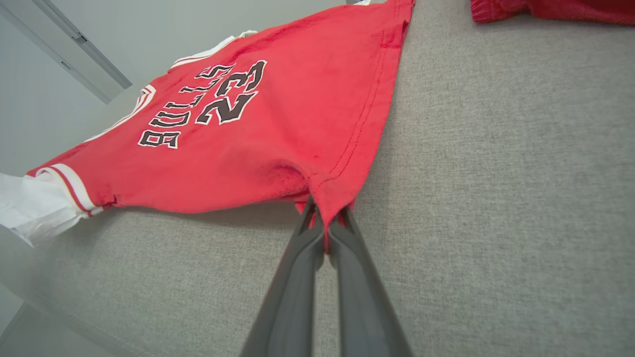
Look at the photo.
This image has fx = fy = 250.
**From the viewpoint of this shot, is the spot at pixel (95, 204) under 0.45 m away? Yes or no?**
Yes

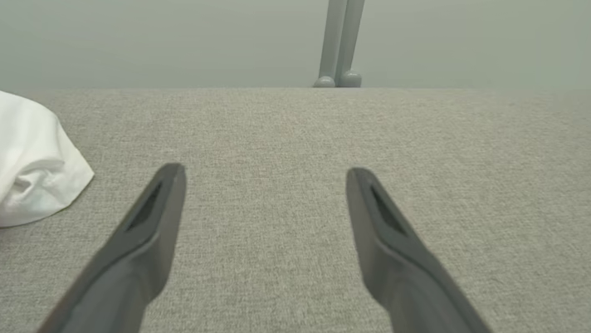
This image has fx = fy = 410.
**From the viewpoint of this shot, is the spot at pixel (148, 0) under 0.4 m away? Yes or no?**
No

